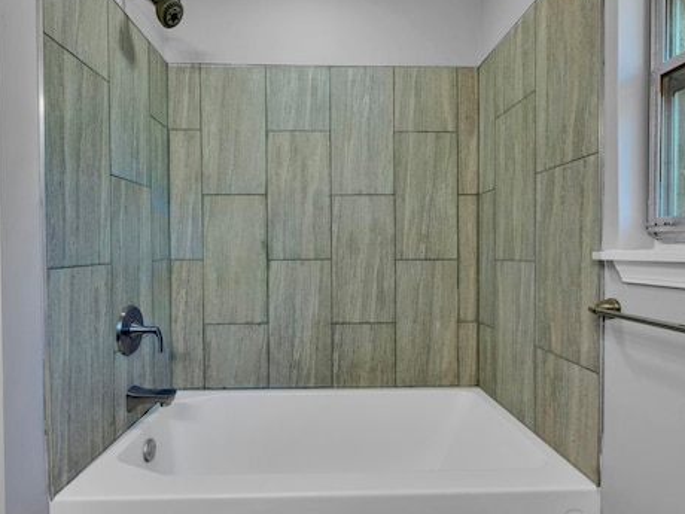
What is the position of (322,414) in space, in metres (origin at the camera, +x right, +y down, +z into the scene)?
(-0.09, 0.67, 2.09)

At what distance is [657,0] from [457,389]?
5.10ft

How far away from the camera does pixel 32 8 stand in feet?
3.57

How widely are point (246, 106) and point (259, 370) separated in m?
1.16

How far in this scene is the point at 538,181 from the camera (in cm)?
157

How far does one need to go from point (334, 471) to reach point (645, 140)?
1638mm

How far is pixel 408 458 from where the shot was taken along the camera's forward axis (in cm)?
203

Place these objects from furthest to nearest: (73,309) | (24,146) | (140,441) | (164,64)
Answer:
(164,64)
(140,441)
(73,309)
(24,146)

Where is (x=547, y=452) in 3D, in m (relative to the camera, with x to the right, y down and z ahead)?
(0.60, 0.58, 1.46)

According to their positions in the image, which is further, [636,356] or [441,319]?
[441,319]

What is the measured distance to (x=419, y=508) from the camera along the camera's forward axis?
1.20 metres

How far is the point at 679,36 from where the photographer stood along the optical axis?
1089mm

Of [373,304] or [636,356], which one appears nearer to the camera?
[636,356]

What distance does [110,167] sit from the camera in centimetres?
152

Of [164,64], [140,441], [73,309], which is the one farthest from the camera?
[164,64]

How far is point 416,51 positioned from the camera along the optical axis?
2149 mm

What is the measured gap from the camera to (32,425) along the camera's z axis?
3.63ft

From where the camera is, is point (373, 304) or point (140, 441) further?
point (373, 304)

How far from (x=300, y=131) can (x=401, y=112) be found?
0.45 meters

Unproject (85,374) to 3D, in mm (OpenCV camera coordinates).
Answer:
(-723, 330, 1354)

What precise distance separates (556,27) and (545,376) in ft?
3.44

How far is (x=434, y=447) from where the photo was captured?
201cm

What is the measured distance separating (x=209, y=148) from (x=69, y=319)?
1070 mm
